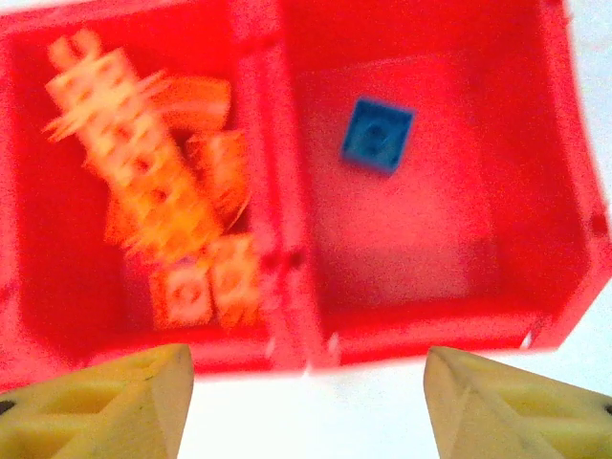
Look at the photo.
(1) How far is the point at (x=482, y=188) from where the picture was taken in inches?
Solution: 8.3 in.
(2) Can you tell how far the point at (x=187, y=374) is from the camera in inches?
Solution: 3.6 in.
(3) What distance is there between the point at (x=443, y=132) and the point at (x=482, y=188) in inches?
Solution: 1.5 in.
(4) I'd like the distance from the camera to the point at (x=442, y=251). Report lengths in inches.
Solution: 8.3 in.
(5) Distance from camera: which is greater, the point at (x=20, y=172) or the point at (x=443, y=132)?
Solution: The point at (x=443, y=132).
(6) What's the depth of the point at (x=538, y=302) in this frame in inches?
Solution: 6.7 in.
